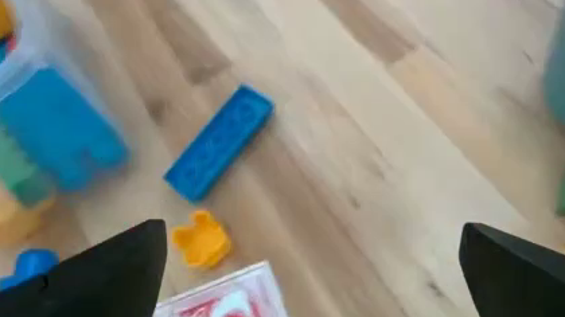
**Question:** Hand placement for shoving the yellow block @ (0, 223) toward the gripper: right or left side of it, from the camera's view?
**Answer:** left

**Question:** If the blue block @ (237, 122) shifted slightly left in the frame, would the horizontal distance between the blue block @ (237, 122) and the yellow block @ (0, 223) shrink?
**Answer:** yes

**Question:** In a mirror-image copy of this photo, is the light-blue block @ (69, 140) to the left or right of the blue block @ (237, 122)?
**Answer:** right

**Question:** Suppose the gripper picks items starting from the bottom of the frame and working up. Which of the yellow block @ (0, 223) or the blue block @ (237, 122) does it pick first?
**Answer:** the yellow block

